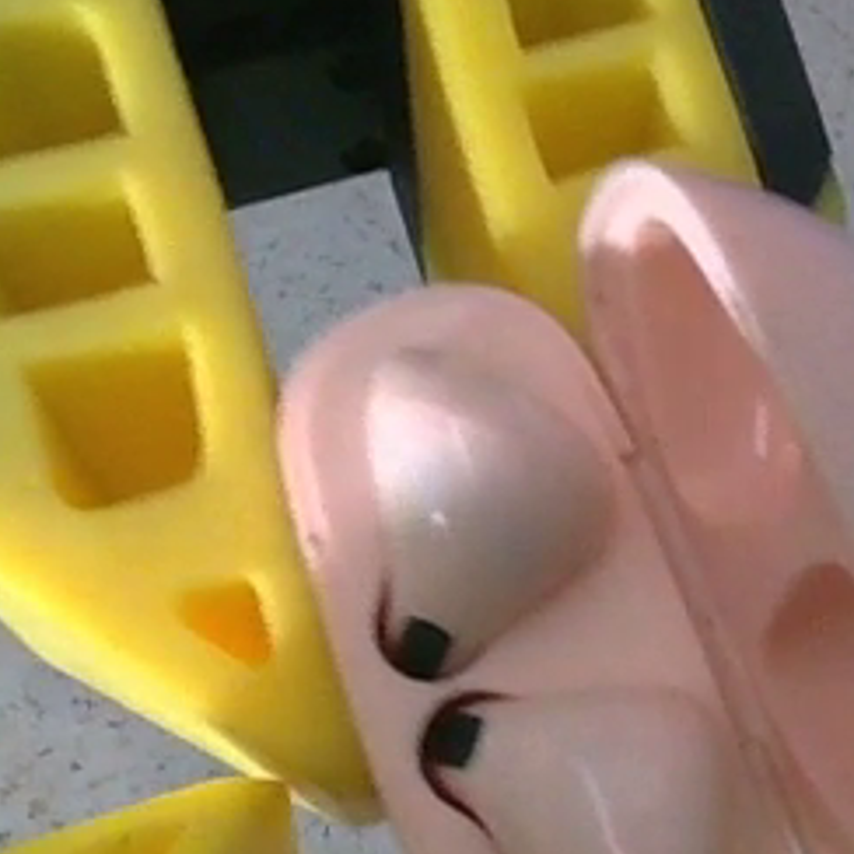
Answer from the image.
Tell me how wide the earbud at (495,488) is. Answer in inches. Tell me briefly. I'd put it at 0.5 in.
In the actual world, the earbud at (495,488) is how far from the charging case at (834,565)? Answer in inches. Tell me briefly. I get 0.8 in.
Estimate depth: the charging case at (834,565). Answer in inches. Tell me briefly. Maybe 2.8 in.
